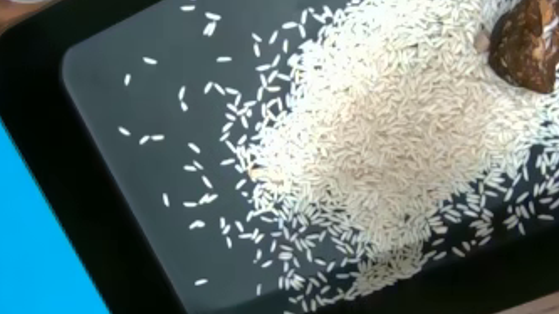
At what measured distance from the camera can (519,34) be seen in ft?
0.668

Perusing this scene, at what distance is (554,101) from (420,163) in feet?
0.209

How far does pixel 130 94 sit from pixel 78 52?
0.030 metres

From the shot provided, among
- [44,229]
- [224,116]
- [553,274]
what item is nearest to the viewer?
[553,274]

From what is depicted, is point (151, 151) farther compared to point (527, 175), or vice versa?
point (151, 151)

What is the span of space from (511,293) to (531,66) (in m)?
0.095

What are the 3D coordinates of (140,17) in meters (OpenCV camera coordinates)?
(-0.062, -0.063, 0.252)

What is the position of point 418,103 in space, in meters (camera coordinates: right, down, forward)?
(0.062, -0.024, 0.239)

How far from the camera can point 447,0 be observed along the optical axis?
0.229 m

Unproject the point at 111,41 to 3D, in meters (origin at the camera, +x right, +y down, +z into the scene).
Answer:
(-0.076, -0.053, 0.257)

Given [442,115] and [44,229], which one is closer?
[442,115]

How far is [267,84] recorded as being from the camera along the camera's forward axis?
25.0 centimetres

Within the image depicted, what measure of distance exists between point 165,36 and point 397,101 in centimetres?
10.8

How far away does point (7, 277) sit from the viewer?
0.965 ft

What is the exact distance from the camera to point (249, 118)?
254mm

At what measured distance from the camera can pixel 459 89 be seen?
0.768 ft

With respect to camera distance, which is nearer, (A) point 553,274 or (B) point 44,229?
(A) point 553,274

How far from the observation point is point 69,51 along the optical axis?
260mm

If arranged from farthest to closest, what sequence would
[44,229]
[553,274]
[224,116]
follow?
[44,229]
[224,116]
[553,274]

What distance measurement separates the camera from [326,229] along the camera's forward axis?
261 mm

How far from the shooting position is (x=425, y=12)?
0.232 metres

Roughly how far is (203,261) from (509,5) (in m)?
0.185

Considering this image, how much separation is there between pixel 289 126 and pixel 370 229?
0.062 metres
